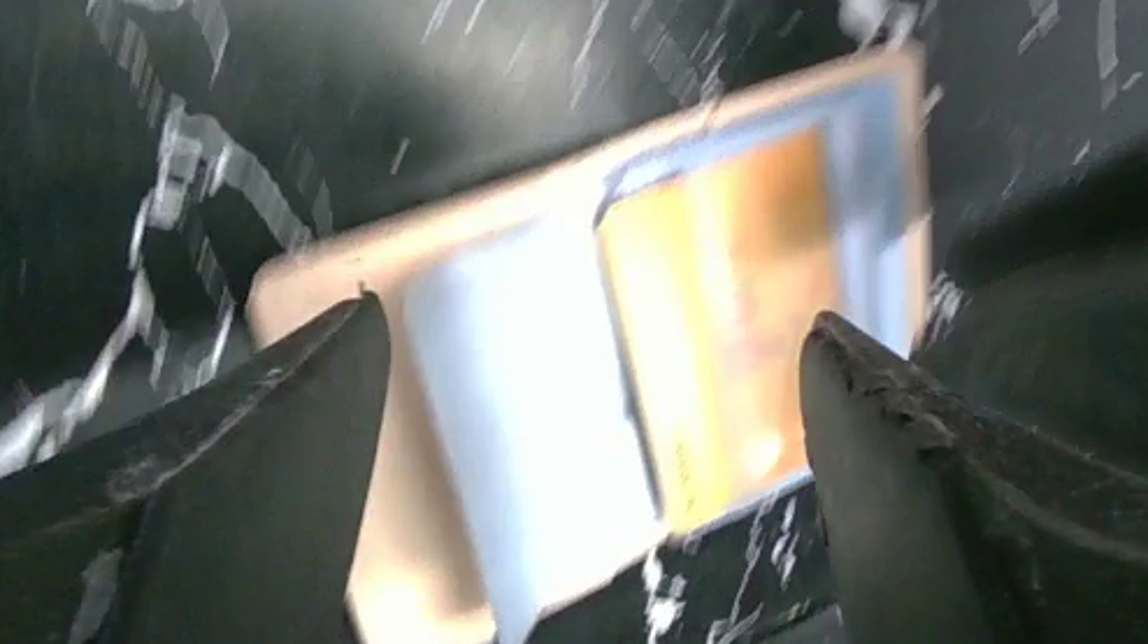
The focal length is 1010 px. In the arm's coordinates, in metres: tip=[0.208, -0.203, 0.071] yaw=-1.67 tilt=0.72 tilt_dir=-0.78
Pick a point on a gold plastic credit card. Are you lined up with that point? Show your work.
Gold plastic credit card: pixel (719, 256)
Going straight down, the gripper lands at: (448, 210)
Error right in the picture ≈ 0.061 m
Error up in the picture ≈ -0.019 m
Picture right, in the arm's axes = (cos(yaw), sin(yaw)) = (cos(-1.67), sin(-1.67)) = (-0.099, -0.995)
Picture up, in the arm's axes = (-sin(yaw), cos(yaw)) = (0.995, -0.099)
Move = error right × picture right + error up × picture up = 0.061 × (-0.099, -0.995) + (-0.019) × (0.995, -0.099) = (-0.025, -0.059) m
Target = tip + move = (0.208, -0.203) + (-0.025, -0.059) = (0.183, -0.262) m
Length of the move = √((-0.025)² + (-0.059)²) = 0.064 m
Lined up (within 0.02 m)? 0.064 ≥ 0.02, so no
